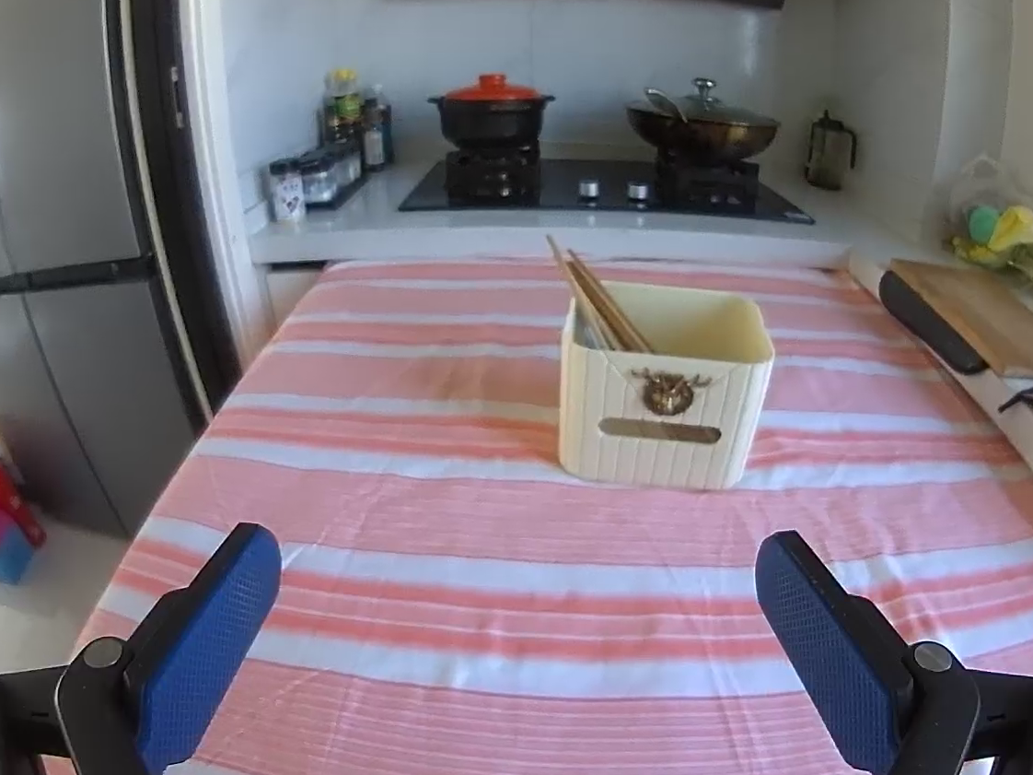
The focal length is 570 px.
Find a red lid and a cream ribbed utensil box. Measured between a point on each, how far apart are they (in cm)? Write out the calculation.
Red lid: pixel (492, 88), depth ≈ 100.3 cm
Cream ribbed utensil box: pixel (670, 416), depth ≈ 41.7 cm
Gap in the image plane ≈ 60.2 cm
Depth gap = 100.3 - 41.7 = 58.6 cm
Distance = sqrt(gap in the image plane^2 + depth gap^2) = sqrt(60.2^2 + 58.6^2) = 84.0 cm
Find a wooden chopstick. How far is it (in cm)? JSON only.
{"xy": [630, 337], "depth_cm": 48.3}
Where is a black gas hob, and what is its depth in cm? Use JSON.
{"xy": [517, 179], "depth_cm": 105.2}
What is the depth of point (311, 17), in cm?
102.3
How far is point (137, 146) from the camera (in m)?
0.717
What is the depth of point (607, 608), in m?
0.358
